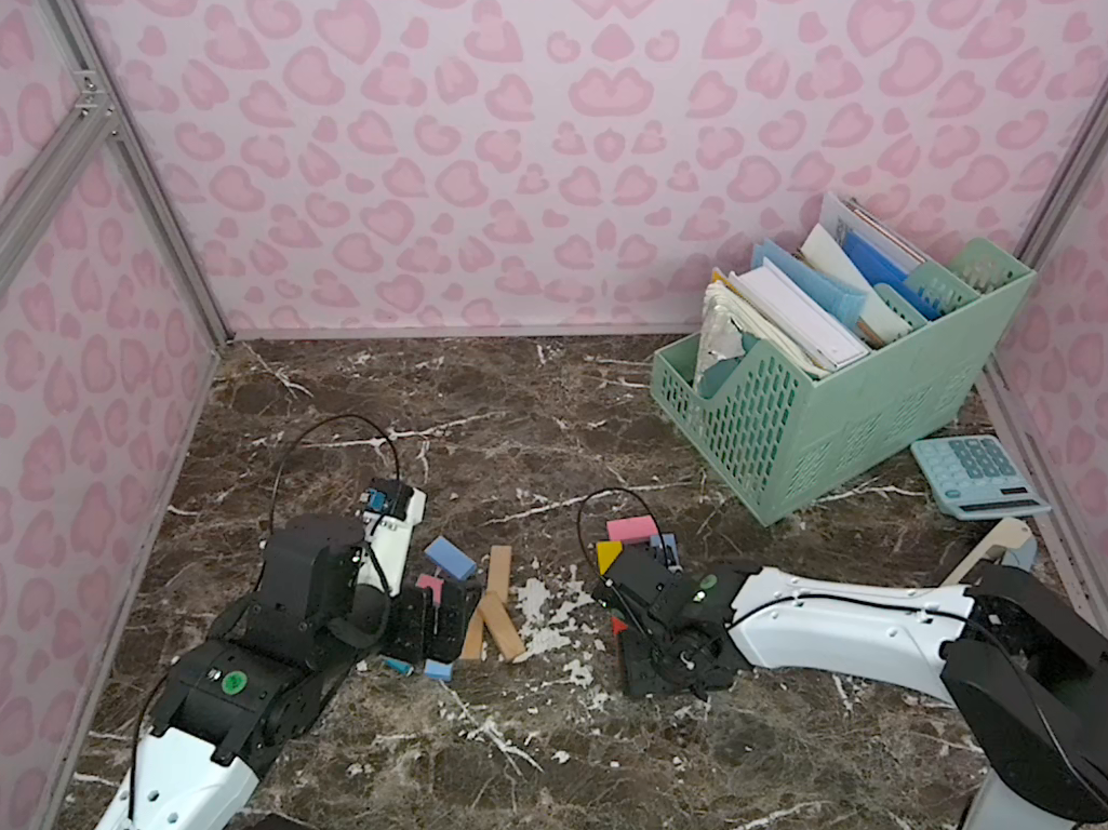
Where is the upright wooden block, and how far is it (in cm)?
(501, 553), 98.6 cm
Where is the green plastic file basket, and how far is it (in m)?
(785, 439), 0.896 m
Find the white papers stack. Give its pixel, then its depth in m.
(744, 303), 0.897 m
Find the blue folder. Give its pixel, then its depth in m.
(877, 265), 0.995 m
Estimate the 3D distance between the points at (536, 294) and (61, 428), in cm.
64.3
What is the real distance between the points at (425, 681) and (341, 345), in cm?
55.1
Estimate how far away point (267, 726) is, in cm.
50.9
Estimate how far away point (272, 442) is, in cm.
111.8
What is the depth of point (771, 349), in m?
0.851
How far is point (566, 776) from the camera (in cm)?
83.3
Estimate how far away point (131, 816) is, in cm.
46.0
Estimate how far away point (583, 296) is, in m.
1.234
